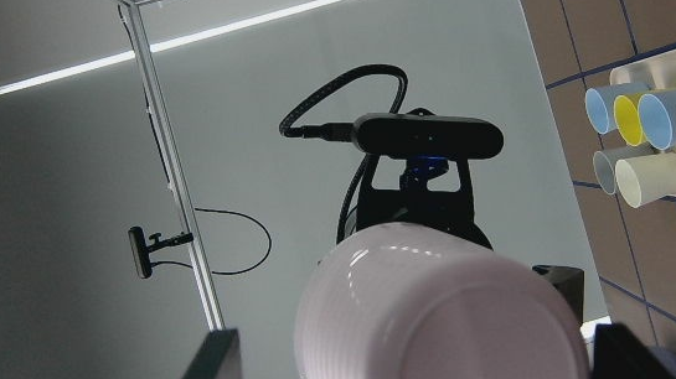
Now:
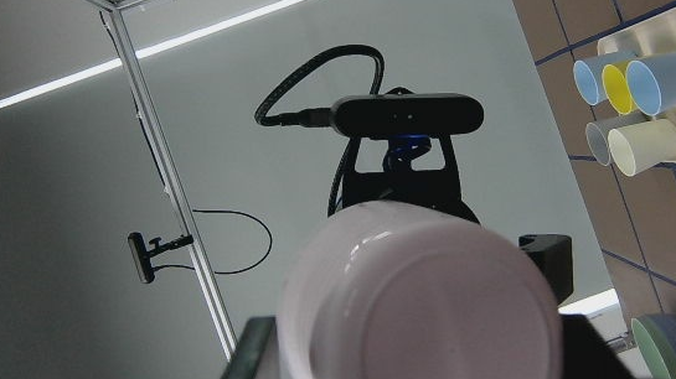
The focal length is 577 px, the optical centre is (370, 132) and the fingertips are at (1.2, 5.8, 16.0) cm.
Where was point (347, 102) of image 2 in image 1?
[370, 119]
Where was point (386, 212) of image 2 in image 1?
[412, 238]
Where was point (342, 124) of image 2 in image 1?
[364, 141]
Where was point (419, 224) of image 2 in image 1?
[453, 257]
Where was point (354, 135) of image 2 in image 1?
[373, 153]
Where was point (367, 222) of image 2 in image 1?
[396, 249]
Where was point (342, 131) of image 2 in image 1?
[363, 148]
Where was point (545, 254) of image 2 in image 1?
[561, 286]
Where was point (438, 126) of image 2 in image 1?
[457, 150]
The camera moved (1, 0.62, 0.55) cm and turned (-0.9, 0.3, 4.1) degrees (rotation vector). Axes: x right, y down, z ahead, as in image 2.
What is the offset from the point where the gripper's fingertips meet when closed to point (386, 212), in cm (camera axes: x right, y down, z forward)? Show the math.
Same point in image 1: (412, 238)
Lens distortion: small
Corrected for the turn = (412, 238) rotated by (0.9, -0.3, -4.1) degrees = (416, 225)
Parallax in x = 416 - 386 = 30 px
Pixels from centre = 416 - 370 = 46 px
Depth = (focal length × move right - pixels from centre × move ahead) / parallax = (577 × 1 - 46 × 0.55) / 30 = (577 - 25.3) / 30 = 551.7 / 30 = 18.4 cm
Right of the camera = (x - centre x) × depth / focal length = (386 - 370) × 18.4 / 577 = 0.5 cm
Down from the camera = (y - centre y) × depth / focal length = (212 - 132) × 18.4 / 577 = 2.6 cm
Offset = (right, down, depth) - fingertips = (0.5, 2.6, 18.4) - (1.2, 5.8, 16.0) = (-0.7, -3.2, 2.4) cm
Between the fingers? no
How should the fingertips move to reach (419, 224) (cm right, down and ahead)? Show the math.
Same point in image 1: (453, 257)
Lens distortion: small
Corrected for the turn = (453, 257) rotated by (0.9, -0.3, -4.1) degrees = (458, 241)
Parallax in x = 458 - 419 = 39 px
Pixels from centre = 458 - 370 = 88 px
Depth = (focal length × move right - pixels from centre × move ahead) / parallax = (577 × 1 - 88 × 0.55) / 39 = (577 - 48.4) / 39 = 528.6 / 39 = 13.6 cm
Right of the camera = (x - centre x) × depth / focal length = (419 - 370) × 13.6 / 577 = 1.2 cm
Down from the camera = (y - centre y) × depth / focal length = (224 - 132) × 13.6 / 577 = 2.2 cm
Offset = (right, down, depth) - fingertips = (1.2, 2.2, 13.6) - (1.2, 5.8, 16.0) = (0.0, -3.6, -2.4) cm
Between the fingers? no
